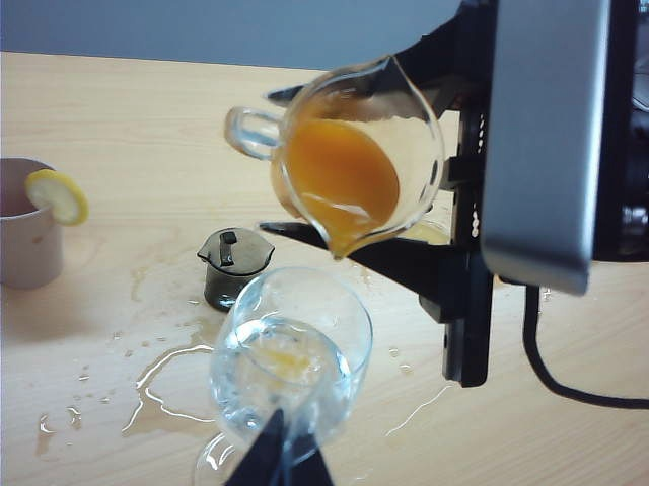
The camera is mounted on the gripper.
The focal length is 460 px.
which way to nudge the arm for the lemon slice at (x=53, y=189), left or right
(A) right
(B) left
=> B
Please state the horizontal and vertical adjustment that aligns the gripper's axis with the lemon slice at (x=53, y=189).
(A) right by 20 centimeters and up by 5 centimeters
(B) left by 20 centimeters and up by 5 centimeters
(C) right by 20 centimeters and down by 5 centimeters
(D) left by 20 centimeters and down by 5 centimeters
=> D
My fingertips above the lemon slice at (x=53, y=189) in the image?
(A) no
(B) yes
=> A
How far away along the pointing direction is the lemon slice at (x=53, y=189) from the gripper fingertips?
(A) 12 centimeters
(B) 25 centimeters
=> B
